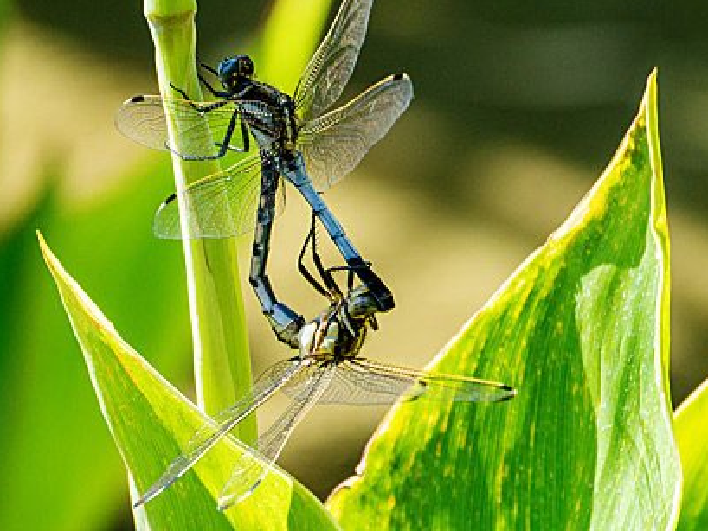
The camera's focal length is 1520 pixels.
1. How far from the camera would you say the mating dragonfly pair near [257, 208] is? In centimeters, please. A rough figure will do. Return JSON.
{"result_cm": 28}
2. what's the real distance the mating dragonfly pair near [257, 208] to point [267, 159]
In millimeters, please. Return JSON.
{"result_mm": 11}
